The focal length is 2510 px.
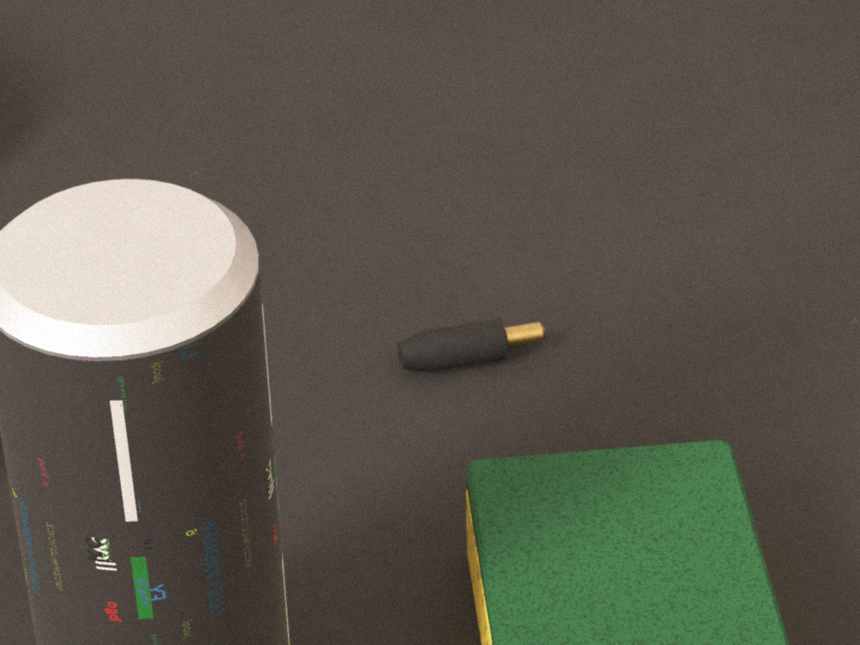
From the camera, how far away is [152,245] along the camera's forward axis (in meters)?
0.47

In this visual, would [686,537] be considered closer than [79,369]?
No

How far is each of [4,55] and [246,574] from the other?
313mm

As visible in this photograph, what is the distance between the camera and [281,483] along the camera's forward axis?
0.61 meters

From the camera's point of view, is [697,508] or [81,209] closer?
[81,209]

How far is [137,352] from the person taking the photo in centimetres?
45.1

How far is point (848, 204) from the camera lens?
0.70 metres

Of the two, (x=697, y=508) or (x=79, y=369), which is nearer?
(x=79, y=369)

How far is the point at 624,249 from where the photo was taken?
0.69m

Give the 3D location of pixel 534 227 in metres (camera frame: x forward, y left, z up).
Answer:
(0.694, -0.029, 0.026)

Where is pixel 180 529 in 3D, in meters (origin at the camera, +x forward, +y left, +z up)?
(0.480, 0.048, -0.040)

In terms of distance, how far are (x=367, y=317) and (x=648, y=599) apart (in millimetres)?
152

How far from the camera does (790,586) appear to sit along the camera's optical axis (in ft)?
1.92

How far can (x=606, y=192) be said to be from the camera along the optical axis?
0.71 m

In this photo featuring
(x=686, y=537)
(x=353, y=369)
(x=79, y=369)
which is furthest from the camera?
(x=353, y=369)

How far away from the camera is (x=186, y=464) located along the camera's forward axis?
47.1cm

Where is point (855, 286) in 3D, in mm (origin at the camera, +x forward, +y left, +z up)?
(671, -114, 10)

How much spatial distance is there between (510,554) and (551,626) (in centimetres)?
2.4

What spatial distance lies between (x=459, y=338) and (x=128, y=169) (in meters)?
0.13

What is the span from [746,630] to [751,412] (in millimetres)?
108

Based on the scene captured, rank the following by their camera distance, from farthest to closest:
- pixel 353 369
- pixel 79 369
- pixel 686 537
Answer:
pixel 353 369 > pixel 686 537 > pixel 79 369

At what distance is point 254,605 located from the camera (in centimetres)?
50.6

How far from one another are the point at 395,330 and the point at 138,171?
0.344 ft
